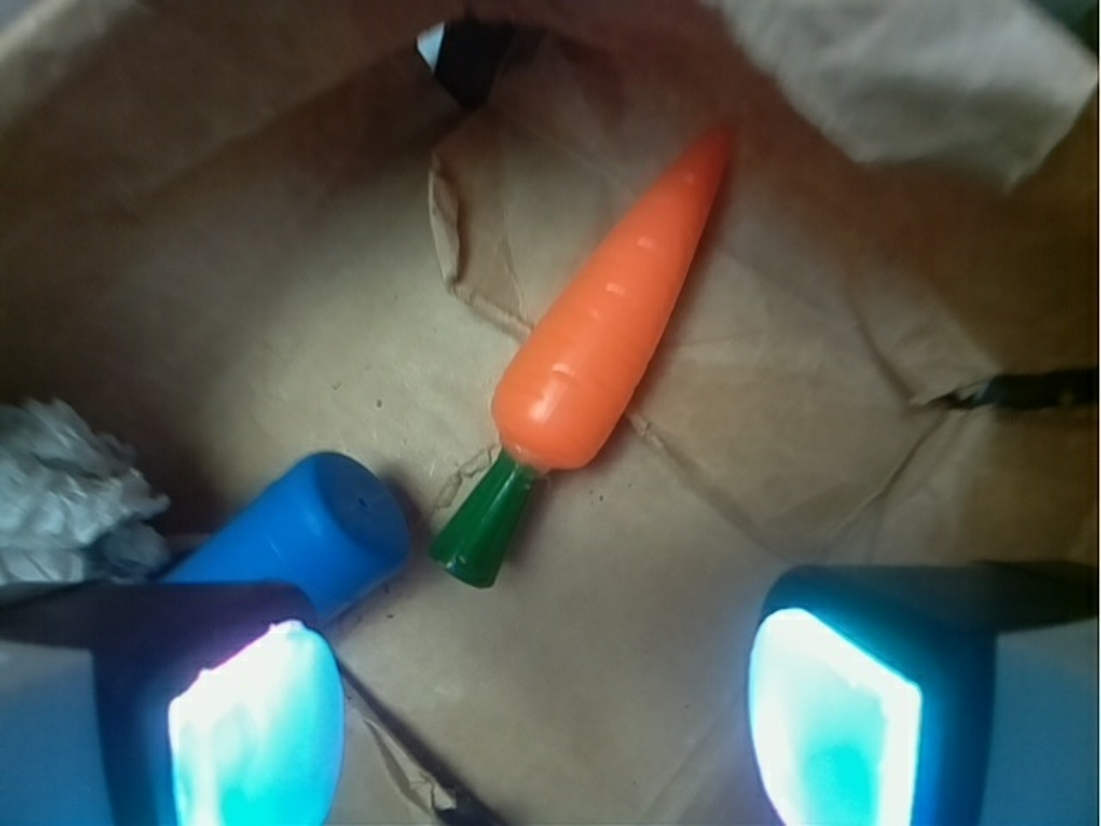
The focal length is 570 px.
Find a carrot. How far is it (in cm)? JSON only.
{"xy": [613, 326], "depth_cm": 13.0}
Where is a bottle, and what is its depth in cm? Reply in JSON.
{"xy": [310, 532], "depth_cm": 11.6}
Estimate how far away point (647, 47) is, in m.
0.127
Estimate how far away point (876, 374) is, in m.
0.145
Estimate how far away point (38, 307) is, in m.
0.125
